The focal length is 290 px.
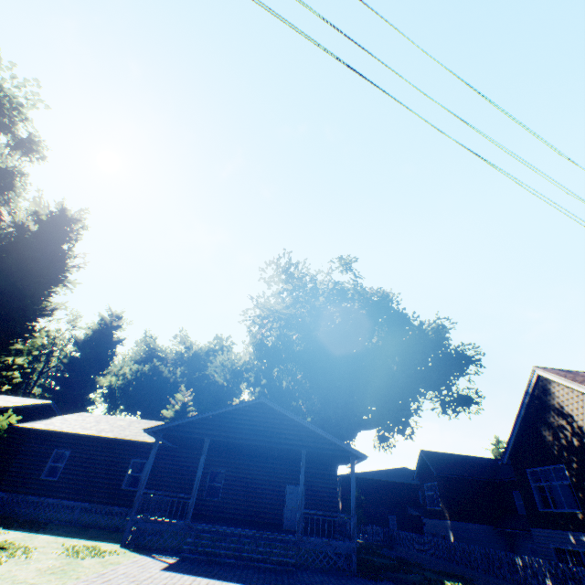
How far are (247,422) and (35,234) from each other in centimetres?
1339

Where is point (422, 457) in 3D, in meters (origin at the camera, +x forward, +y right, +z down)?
(30.69, 13.67, 17.31)

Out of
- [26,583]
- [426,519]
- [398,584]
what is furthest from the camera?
[426,519]

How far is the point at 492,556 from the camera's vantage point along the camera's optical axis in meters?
16.6

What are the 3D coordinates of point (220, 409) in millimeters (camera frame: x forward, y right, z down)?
(15367, -3770, 6123)

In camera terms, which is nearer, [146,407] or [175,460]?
[175,460]

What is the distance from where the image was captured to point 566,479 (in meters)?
18.5

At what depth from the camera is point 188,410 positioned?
44.1 m

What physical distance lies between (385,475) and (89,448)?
43.8m

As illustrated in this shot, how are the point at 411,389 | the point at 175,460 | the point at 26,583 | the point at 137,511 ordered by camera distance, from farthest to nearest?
the point at 411,389 > the point at 175,460 > the point at 137,511 > the point at 26,583

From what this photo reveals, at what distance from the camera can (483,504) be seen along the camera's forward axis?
25906 millimetres

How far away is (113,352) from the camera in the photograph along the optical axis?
43.4 m

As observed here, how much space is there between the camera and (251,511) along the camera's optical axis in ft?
57.1

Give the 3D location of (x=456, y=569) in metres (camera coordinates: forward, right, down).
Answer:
(19.45, 10.91, 18.45)

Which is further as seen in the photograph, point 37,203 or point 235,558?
point 37,203

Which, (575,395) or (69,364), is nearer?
(575,395)

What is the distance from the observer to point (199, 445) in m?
17.5

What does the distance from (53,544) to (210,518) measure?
8028mm

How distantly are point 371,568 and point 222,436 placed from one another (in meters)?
10.1

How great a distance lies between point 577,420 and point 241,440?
1737 cm

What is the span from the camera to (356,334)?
32094 millimetres

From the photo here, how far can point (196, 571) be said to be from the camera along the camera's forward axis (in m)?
9.89

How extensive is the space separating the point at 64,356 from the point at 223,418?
40.1 metres
